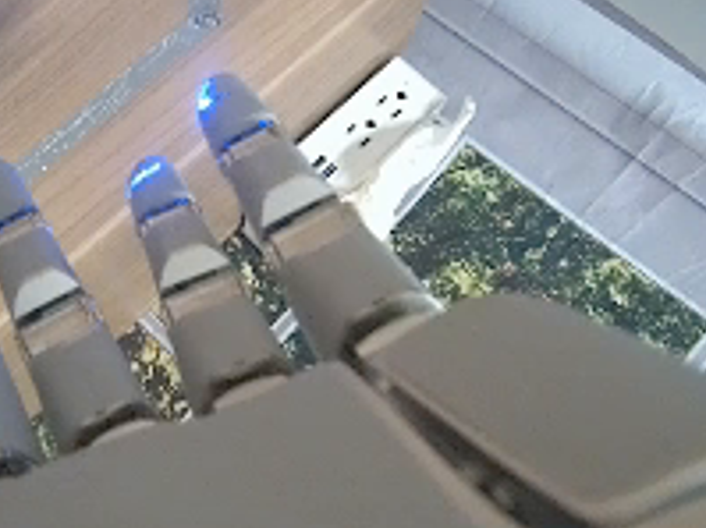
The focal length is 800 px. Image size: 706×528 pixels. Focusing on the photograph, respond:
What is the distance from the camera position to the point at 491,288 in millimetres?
599

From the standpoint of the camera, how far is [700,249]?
1.995ft

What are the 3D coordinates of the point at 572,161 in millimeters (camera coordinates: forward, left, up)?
(613, -137, 65)

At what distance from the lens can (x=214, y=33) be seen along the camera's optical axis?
319 millimetres

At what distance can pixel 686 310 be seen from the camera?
61.1 centimetres

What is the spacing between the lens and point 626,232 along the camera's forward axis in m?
0.614

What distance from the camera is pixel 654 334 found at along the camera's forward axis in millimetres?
603

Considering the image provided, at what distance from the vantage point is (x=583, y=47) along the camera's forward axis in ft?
1.976

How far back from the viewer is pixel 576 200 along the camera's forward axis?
2.023 ft

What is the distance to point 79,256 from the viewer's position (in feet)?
1.201
